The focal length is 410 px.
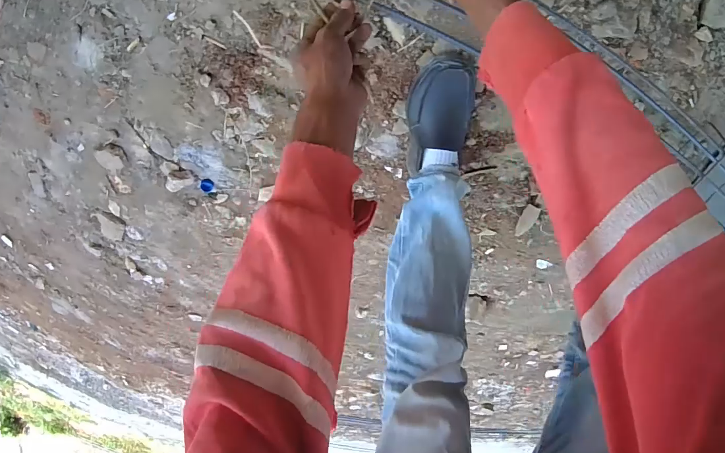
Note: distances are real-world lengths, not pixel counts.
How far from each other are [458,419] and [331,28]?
483 millimetres

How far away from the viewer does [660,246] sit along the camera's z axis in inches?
6.70

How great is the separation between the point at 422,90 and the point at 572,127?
18.00 inches

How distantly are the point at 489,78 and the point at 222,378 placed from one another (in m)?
0.28

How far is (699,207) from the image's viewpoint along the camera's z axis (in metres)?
0.17

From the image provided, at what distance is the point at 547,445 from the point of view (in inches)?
19.29

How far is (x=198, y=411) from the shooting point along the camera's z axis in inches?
9.82

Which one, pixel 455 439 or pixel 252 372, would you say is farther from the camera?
pixel 455 439

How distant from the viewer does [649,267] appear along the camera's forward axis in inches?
6.84

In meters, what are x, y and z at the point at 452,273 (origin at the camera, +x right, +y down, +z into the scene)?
(0.140, 0.074, 0.621)

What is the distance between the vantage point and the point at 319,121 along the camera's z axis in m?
0.34

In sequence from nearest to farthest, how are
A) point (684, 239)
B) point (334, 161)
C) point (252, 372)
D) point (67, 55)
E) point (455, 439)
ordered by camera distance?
point (684, 239)
point (252, 372)
point (334, 161)
point (455, 439)
point (67, 55)

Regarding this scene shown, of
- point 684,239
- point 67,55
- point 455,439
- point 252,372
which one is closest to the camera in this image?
point 684,239

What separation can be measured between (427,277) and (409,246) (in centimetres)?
7.4

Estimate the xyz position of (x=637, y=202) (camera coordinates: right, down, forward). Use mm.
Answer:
(149, -12, 183)

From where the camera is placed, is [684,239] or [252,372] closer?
[684,239]

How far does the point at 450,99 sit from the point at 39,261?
181.4cm

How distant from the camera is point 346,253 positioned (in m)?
0.32

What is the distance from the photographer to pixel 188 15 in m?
0.61

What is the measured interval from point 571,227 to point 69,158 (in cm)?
115.0

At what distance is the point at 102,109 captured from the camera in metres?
0.77

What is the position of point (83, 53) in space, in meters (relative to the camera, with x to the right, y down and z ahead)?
(-0.582, -0.354, 0.636)

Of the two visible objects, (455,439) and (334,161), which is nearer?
(334,161)
